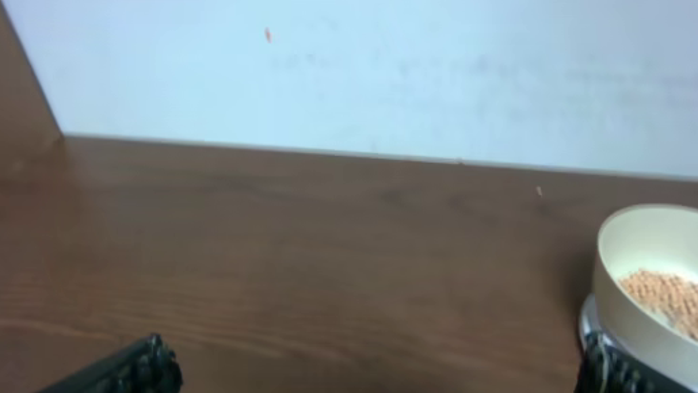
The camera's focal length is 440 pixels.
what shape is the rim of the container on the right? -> round
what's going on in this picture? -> a dark brown wooden surface meets a pale backdrop, with a cream container holding small tan bits at the right and dark gripper tips poking in at the bottom.
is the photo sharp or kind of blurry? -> it's fairly soft and blurry overall.
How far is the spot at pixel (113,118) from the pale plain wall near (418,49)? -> 460 mm
